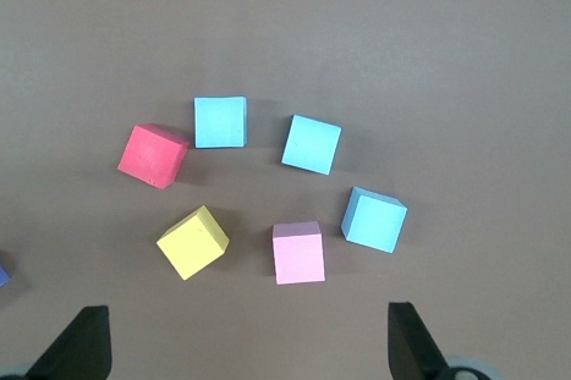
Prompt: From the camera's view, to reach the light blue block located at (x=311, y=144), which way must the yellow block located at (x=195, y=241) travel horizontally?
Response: right

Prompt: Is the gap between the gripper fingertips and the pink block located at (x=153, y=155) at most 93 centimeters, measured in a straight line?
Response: yes

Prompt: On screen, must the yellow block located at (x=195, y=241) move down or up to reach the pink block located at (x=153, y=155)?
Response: up

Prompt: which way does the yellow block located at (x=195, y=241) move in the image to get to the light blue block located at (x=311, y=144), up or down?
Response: up

